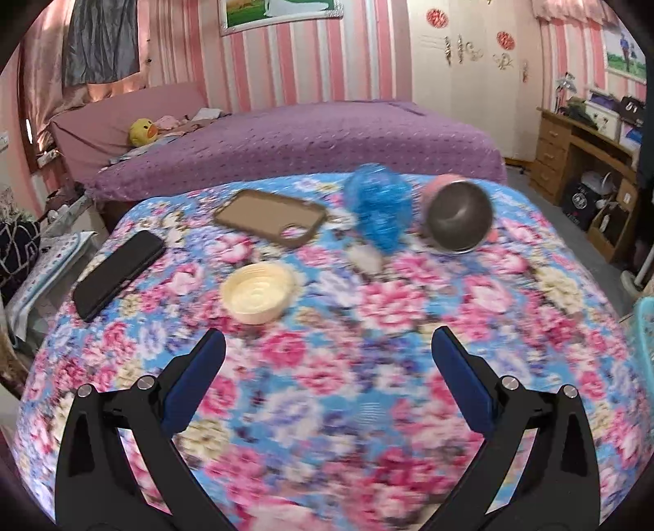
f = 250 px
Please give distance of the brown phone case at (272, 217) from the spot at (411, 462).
approx. 0.284 meters

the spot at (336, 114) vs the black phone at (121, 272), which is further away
the spot at (336, 114)

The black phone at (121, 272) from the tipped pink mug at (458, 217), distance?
approx. 0.409 meters

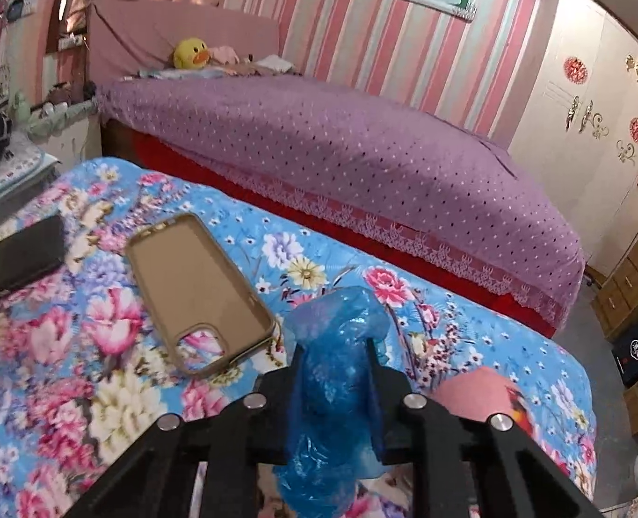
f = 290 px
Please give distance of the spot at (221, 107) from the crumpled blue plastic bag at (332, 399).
approx. 0.944 meters

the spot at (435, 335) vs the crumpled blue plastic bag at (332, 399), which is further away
the spot at (435, 335)

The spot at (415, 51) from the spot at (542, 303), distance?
approx. 2.323 meters

